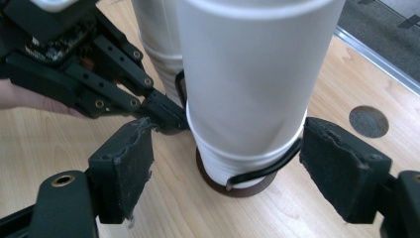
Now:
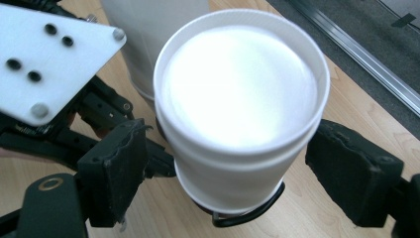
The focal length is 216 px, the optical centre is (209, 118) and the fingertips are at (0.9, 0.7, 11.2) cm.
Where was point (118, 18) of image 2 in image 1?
out of view
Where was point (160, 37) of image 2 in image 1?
out of view
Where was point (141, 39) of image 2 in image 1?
out of view
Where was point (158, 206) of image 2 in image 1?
[169, 188]
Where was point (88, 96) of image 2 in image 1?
[98, 37]
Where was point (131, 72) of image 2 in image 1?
[140, 28]
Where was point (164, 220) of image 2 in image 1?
[176, 202]
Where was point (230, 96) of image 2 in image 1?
out of view
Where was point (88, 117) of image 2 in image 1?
[99, 68]
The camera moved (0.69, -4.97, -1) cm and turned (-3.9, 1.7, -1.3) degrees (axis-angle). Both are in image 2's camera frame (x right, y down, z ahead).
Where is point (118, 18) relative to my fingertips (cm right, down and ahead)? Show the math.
Same point in image 1: out of view, so can't triangulate
Estimated depth ≈ 12.8 cm
Right of the camera = (x - centre x) × depth / focal length = (118 - 209) × 12.8 / 216 = -5.4 cm
Down from the camera = (y - centre y) × depth / focal length = (18 - 118) × 12.8 / 216 = -5.9 cm
Offset = (right, down, depth) - fingertips = (-5.4, -5.9, 12.8) - (0.9, 0.7, 11.2) = (-6.3, -6.6, 1.6) cm
Is that point where the fingertips would close? no
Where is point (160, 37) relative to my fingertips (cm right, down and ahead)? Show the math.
Same point in image 1: out of view, so can't triangulate
Estimated depth ≈ 13.6 cm
Right of the camera = (x - centre x) × depth / focal length = (160 - 209) × 13.6 / 216 = -3.1 cm
Down from the camera = (y - centre y) × depth / focal length = (37 - 118) × 13.6 / 216 = -5.1 cm
Offset = (right, down, depth) - fingertips = (-3.1, -5.1, 13.6) - (0.9, 0.7, 11.2) = (-4.0, -5.8, 2.4) cm
Is that point where the fingertips would close? no
